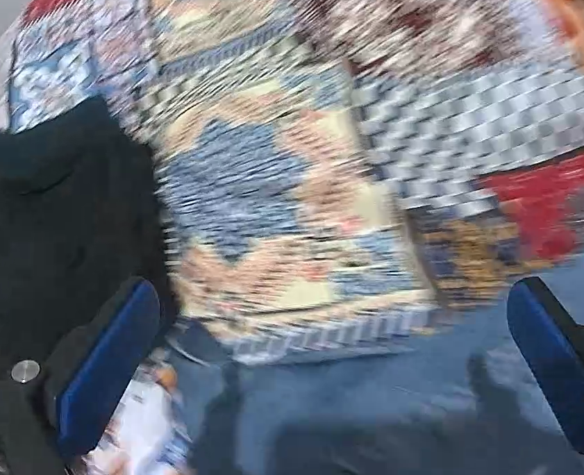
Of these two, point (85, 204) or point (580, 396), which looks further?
point (85, 204)

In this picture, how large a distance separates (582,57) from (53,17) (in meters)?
0.632

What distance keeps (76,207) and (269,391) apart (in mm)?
228

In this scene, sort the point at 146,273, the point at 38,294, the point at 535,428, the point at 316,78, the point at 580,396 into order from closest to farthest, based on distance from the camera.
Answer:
the point at 580,396
the point at 535,428
the point at 146,273
the point at 38,294
the point at 316,78

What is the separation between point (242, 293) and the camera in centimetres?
24.7

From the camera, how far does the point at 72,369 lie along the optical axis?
0.248ft

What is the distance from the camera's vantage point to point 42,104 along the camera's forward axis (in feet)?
1.441

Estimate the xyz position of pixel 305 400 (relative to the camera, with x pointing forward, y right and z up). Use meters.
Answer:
(0.199, 0.005, -0.080)

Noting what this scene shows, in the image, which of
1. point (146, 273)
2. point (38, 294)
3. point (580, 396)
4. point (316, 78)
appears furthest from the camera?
point (316, 78)

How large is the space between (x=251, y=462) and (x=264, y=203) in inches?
6.41

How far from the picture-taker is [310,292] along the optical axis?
249 millimetres

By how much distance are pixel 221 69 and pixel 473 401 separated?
39.0 centimetres

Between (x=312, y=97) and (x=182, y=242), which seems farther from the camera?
(x=312, y=97)

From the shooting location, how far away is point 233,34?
430 millimetres

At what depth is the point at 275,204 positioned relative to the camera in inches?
11.05

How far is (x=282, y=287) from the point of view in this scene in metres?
0.252

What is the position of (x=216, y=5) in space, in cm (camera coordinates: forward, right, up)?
(44.2, -9.4, 26.6)

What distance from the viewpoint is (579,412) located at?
6.7cm

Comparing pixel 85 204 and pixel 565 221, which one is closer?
pixel 565 221

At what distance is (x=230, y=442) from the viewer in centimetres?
19.1

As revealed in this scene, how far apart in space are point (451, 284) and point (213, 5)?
0.402 metres

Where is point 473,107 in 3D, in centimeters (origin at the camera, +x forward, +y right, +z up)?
(34.4, 16.2, 11.2)

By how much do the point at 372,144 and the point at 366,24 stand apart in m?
0.171
